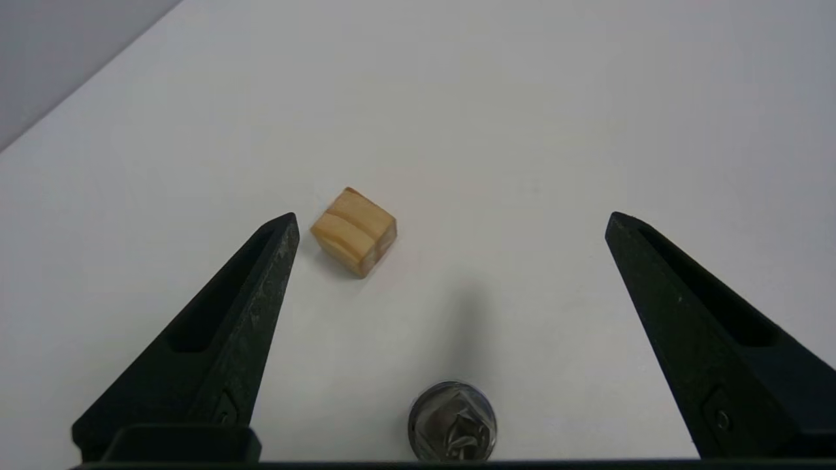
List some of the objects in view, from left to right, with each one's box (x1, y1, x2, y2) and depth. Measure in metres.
wooden block: [311, 187, 396, 278]; 0.170 m
metallic cylinder: [408, 381, 496, 462]; 0.145 m

